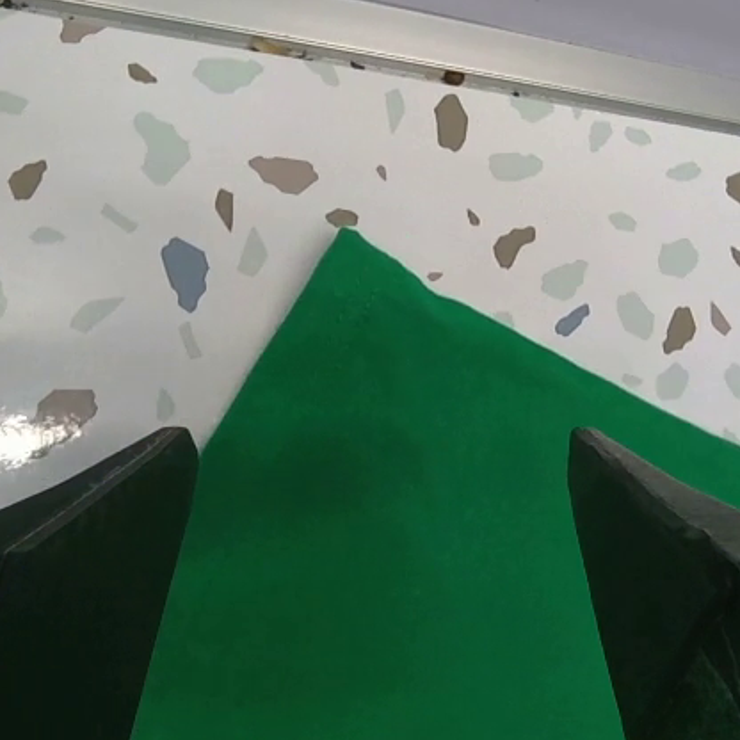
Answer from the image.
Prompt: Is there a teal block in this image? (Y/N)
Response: N

